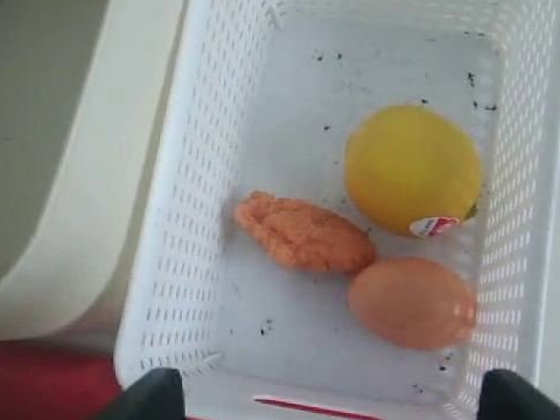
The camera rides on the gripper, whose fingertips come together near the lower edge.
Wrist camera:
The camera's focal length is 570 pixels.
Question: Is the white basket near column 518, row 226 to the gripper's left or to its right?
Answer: right

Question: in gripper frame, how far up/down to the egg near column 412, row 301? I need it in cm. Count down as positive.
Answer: 3.6

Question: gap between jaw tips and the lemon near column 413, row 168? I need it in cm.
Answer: 14.7

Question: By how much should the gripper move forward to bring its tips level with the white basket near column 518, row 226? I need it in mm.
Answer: 115

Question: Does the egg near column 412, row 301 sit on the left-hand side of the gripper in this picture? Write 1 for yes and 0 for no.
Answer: 0

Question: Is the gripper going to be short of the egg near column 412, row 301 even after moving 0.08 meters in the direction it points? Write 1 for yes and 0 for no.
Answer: 1

